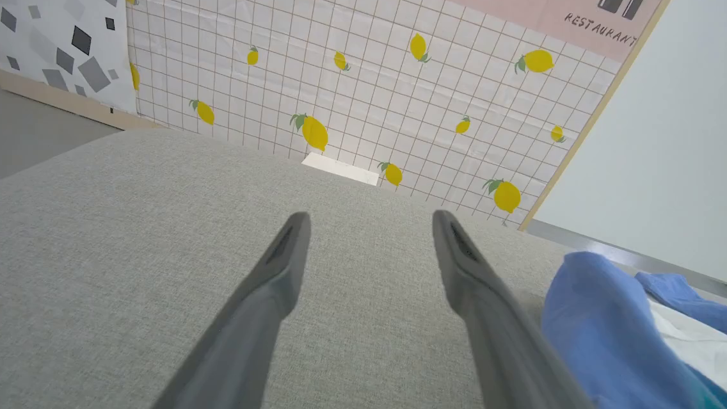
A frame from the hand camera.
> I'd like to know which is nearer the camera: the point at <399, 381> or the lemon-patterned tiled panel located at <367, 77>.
the point at <399, 381>
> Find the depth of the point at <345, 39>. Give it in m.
approximately 0.778 m
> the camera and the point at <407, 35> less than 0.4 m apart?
nope
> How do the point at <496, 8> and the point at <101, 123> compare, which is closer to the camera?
the point at <496, 8>
